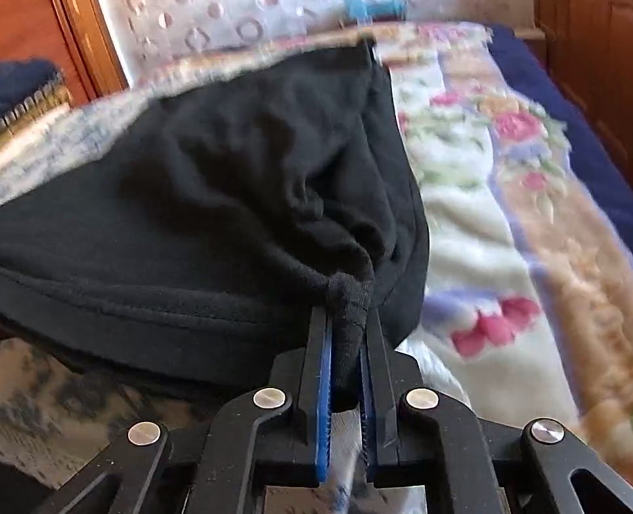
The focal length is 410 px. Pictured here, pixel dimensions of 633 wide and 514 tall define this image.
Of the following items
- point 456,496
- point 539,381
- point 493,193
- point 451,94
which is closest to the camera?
point 456,496

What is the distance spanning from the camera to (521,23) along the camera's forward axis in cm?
152.9

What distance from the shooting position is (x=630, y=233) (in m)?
0.43

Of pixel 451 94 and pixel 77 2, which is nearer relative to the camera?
pixel 451 94

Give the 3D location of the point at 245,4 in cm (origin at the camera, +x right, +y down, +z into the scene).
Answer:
(-35.8, -119.7, 170.0)

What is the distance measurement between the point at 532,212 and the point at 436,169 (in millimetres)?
166

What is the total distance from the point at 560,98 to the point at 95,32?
84.81 inches

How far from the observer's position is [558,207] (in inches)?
19.57

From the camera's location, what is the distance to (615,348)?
342mm

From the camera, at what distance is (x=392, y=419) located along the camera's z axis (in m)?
0.08

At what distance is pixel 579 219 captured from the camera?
471 millimetres

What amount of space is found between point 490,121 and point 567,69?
3.410 ft

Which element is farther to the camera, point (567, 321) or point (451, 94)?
point (451, 94)

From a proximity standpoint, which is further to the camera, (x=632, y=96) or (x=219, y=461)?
(x=632, y=96)

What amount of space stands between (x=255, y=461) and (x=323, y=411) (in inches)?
0.71

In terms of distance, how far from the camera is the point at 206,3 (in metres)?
1.71

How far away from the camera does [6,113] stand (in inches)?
17.31

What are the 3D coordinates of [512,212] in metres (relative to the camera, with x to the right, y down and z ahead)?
(0.261, -0.057, 0.509)

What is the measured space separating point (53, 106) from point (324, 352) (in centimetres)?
62.9

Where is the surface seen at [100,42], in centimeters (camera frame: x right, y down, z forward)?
(-118.6, -112.5, 179.6)

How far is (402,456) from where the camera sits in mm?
69

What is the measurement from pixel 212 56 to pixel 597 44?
4.430 ft

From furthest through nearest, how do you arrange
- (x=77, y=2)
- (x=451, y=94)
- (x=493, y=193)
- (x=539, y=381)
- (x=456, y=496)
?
(x=77, y=2) > (x=451, y=94) > (x=493, y=193) > (x=539, y=381) > (x=456, y=496)
